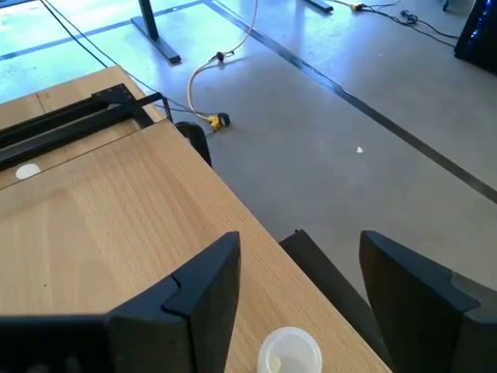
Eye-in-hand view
(1) From the camera, how far is the white cap @ (289,355), in centimeters?
Solution: 16.6
(2) What's the left-right and up-down distance between where the gripper is pointing and the white cap @ (289,355), in centimeters? Count left and up as positive.
Solution: [0.3, -8.2]
